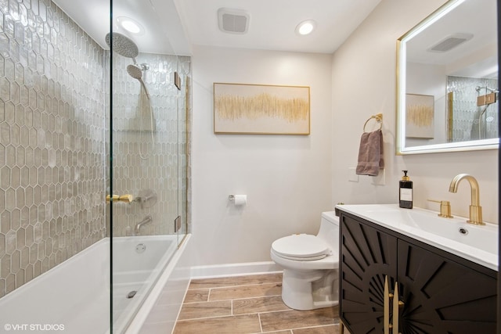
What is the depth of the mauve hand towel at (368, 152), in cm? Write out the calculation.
Edges: (378, 128), (371, 176)
Actual size ~ 34.4 cm
Size in pixels = sqrt((378 - 371)**2 + (176 - 128)**2) = 49 px
Focal length ~ 190 px
Distance from the camera = focal length * actual size / size in pixels = 190 * 34.4 / 49 = 133.4 cm
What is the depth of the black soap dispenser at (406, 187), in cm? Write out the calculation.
Edges: (405, 170), (405, 208)
Actual size ~ 22.2 cm
Size in pixels = 208 - 170 = 38 px
Distance from the camera = focal length * actual size / size in pixels = 190 * 22.2 / 38 = 111.0 cm
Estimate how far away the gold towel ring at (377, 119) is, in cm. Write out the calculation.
Edges: (364, 123), (382, 123)
Actual size ~ 13.3 cm
Size in pixels = 382 - 364 = 18 px
Distance from the camera = focal length * actual size / size in pixels = 190 * 13.3 / 18 = 140.4 cm
